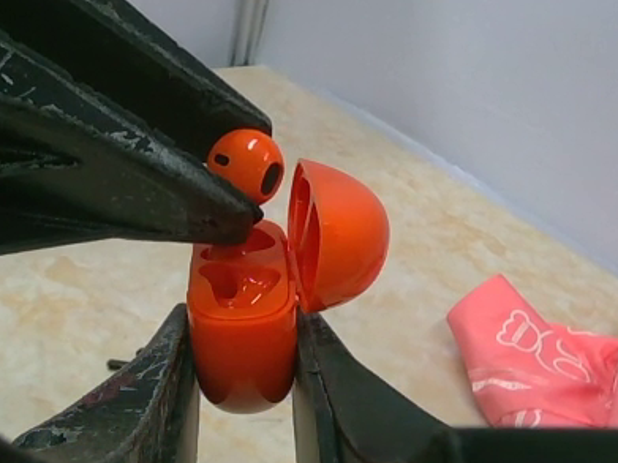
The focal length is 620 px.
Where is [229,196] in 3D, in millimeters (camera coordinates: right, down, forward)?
(-15, -6, 113)

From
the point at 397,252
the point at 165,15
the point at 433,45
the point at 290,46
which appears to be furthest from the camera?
the point at 290,46

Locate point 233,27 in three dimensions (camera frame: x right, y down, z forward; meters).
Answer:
(-0.114, -0.304, 0.920)

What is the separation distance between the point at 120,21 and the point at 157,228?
38 millimetres

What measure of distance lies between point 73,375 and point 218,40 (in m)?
0.665

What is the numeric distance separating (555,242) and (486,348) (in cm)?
27.8

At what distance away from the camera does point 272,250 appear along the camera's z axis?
0.131 metres

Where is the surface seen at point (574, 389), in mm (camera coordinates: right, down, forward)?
(169, 101, 403)

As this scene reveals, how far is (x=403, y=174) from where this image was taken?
2.320 ft

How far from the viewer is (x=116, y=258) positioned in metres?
0.464

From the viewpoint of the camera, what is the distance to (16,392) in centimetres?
34.3

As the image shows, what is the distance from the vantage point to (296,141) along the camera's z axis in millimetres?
716

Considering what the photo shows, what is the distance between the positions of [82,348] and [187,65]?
1.028 ft

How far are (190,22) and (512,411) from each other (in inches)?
27.34

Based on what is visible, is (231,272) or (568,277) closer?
(231,272)

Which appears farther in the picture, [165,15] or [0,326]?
[165,15]

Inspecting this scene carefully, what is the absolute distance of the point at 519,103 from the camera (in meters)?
0.674

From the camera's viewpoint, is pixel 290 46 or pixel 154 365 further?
pixel 290 46

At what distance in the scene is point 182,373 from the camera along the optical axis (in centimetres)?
10.8

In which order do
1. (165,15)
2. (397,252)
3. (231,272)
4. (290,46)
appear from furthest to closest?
(290,46) > (165,15) > (397,252) > (231,272)

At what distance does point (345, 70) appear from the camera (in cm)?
84.0

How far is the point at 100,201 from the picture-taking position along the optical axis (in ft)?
0.367

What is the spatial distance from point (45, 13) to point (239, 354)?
6.6cm
